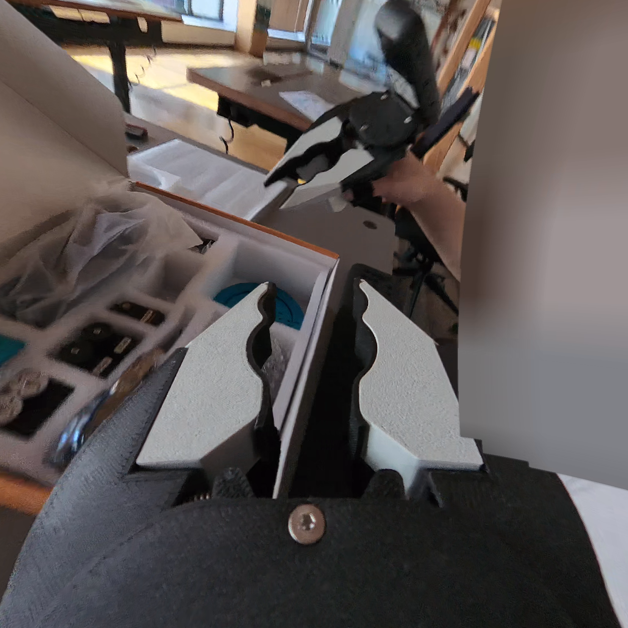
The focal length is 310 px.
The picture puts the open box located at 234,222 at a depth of 16.1in.
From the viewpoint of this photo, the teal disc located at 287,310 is 16.3in away.
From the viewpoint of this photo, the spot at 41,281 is 9.9in away.
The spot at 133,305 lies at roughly 11.1in from the camera.
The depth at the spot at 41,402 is 8.1in.
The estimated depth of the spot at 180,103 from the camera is 117.5in.
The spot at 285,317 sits 15.8in from the camera.
